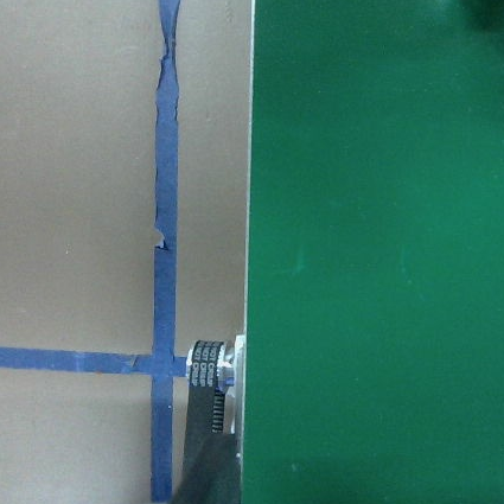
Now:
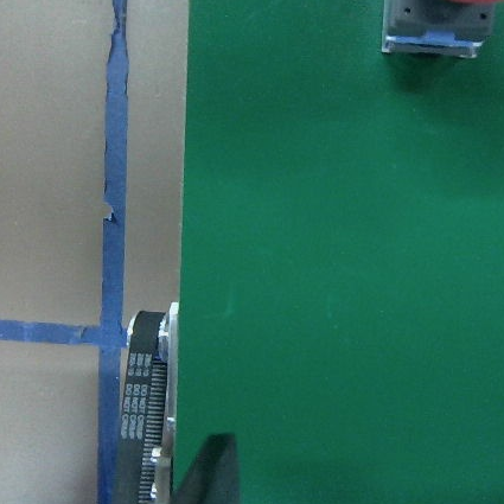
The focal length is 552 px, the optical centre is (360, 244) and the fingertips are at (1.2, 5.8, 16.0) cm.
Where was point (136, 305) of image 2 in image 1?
[189, 333]
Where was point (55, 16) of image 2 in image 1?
[105, 42]
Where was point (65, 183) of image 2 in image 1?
[116, 211]
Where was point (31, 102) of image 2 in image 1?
[81, 130]
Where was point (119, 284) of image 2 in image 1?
[171, 311]
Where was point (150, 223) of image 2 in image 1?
[201, 250]
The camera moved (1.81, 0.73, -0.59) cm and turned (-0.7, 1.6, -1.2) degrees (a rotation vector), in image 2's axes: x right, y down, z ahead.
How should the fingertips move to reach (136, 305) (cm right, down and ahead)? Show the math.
Same point in image 1: (189, 333)
Lens distortion: small
Without the rotation = (189, 333) rotated by (0.7, -1.6, 1.2) degrees = (171, 323)
Shift in x = 171 - 136 = 35 px
Pixels from centre = 171 - 360 = -189 px
Depth = (focal length × move right - pixels from centre × move ahead) / shift = (552 × 1.81 - (-189) × (-0.59)) / 35 = (999.12 - 111.51) / 35 = 887.61 / 35 = 25.4 cm
Right of the camera = (x - centre x) × depth / focal length = (136 - 360) × 25.4 / 552 = -10.3 cm
Down from the camera = (y - centre y) × depth / focal length = (305 - 244) × 25.4 / 552 = 2.8 cm
From the fingertips = (right, down, depth) - fingertips = (-10.3, 2.8, 25.4) - (1.2, 5.8, 16.0) = (-11.5, -3.0, 9.4) cm
Between the fingers? no
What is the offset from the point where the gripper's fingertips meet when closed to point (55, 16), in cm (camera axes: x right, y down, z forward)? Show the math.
Same point in image 1: (105, 42)
Lens distortion: small
Without the rotation = (105, 42) rotated by (0.7, -1.6, 1.2) degrees = (89, 26)
Shift in x = 89 - 55 = 34 px
Pixels from centre = 89 - 360 = -271 px
Depth = (focal length × move right - pixels from centre × move ahead) / shift = (552 × 1.81 - (-271) × (-0.59)) / 34 = (999.12 - 159.89) / 34 = 839.23 / 34 = 24.7 cm
Right of the camera = (x - centre x) × depth / focal length = (55 - 360) × 24.7 / 552 = -13.6 cm
Down from the camera = (y - centre y) × depth / focal length = (16 - 244) × 24.7 / 552 = -10.2 cm
From the fingertips = (right, down, depth) - fingertips = (-13.6, -10.2, 24.7) - (1.2, 5.8, 16.0) = (-14.8, -16.0, 8.7) cm
Between the fingers? no
